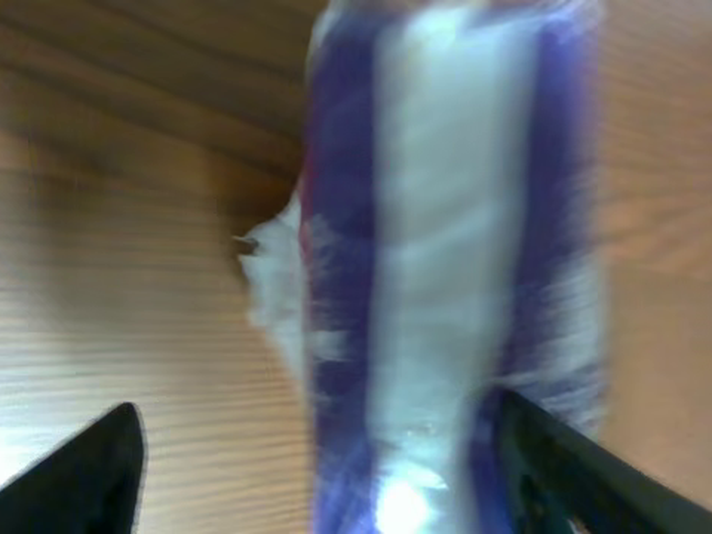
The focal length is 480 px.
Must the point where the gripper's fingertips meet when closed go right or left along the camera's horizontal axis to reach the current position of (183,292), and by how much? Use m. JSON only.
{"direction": "left", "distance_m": 0.053}

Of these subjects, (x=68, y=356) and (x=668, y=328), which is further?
(x=668, y=328)

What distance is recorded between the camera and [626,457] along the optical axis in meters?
0.35

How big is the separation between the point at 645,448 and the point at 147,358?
359mm

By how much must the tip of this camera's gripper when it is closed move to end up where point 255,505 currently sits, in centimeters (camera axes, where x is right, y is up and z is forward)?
(-3.1, -6.1, 9.5)

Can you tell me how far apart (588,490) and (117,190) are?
0.495ft

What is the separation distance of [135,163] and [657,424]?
1.297 ft

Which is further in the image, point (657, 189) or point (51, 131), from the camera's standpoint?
point (657, 189)

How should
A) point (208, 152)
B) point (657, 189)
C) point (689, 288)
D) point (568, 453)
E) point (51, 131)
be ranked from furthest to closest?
point (689, 288) > point (657, 189) > point (208, 152) > point (51, 131) > point (568, 453)

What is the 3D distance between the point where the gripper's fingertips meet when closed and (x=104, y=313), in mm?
97

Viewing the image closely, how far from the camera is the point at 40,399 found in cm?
14.4

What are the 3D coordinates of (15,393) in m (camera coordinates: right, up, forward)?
(-0.106, -0.040, 0.140)

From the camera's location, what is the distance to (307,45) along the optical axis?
19.3cm

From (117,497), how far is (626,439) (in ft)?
1.18

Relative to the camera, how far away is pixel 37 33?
138mm

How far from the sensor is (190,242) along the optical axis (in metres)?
0.17

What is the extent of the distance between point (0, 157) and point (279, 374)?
0.12 meters

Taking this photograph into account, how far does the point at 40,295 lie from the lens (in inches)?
5.60

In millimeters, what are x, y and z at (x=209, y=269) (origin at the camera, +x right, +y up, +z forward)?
(-54, -1, 174)

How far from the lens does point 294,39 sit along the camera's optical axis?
0.620 ft

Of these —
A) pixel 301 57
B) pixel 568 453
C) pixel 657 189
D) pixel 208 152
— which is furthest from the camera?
pixel 657 189

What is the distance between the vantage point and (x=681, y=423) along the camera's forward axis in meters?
0.40

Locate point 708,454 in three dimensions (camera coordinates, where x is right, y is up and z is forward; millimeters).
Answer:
(288, -155, 424)

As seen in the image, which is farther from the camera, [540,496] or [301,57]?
[301,57]

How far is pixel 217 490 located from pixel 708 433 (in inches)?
16.61

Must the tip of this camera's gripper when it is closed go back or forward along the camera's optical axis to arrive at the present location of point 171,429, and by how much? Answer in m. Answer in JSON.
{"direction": "forward", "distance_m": 0.074}

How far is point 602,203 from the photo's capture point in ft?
1.05
